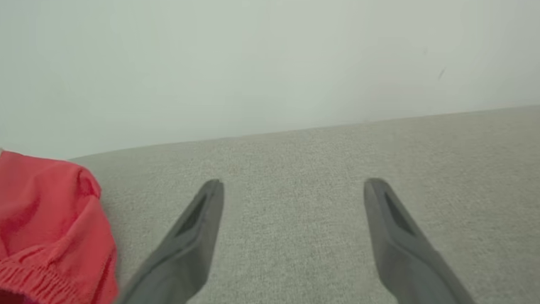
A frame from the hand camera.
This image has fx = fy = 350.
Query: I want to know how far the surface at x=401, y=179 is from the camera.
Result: ~0.272 meters
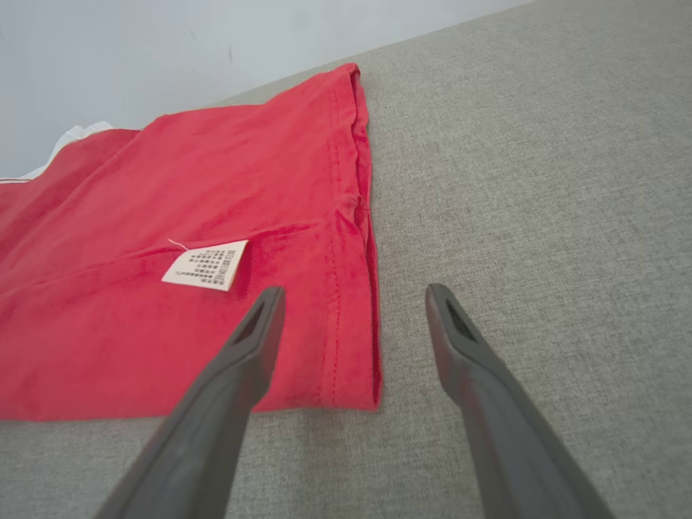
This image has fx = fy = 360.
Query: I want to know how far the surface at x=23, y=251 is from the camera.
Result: ~0.236 meters
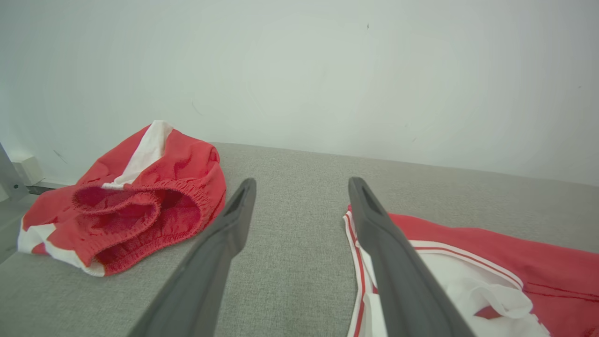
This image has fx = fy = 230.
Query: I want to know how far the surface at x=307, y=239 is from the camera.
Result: ~0.245 meters
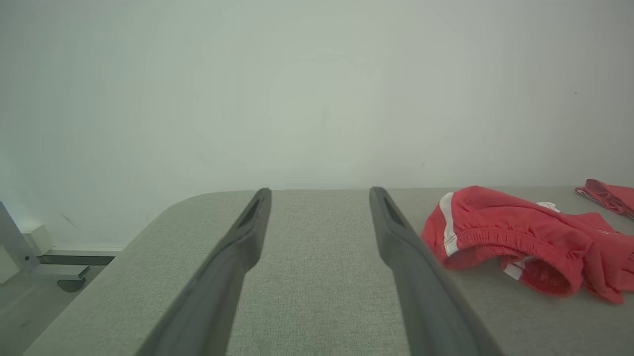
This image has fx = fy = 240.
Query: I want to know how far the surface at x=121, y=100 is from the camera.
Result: ~0.567 meters
